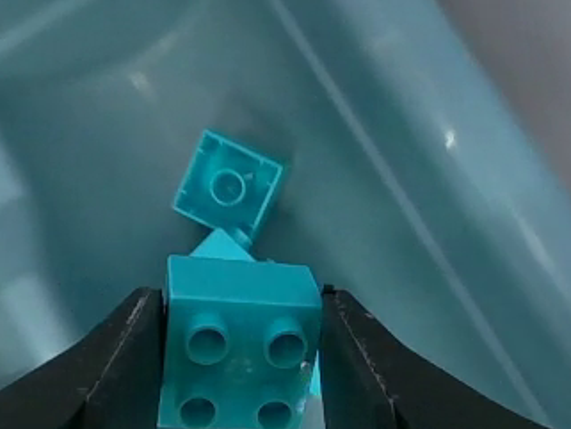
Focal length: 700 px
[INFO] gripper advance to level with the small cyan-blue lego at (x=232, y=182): 3.3 inches.
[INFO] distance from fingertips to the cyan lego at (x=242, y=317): 0.6 inches.
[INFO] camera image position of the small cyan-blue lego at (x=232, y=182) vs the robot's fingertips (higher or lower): Higher.
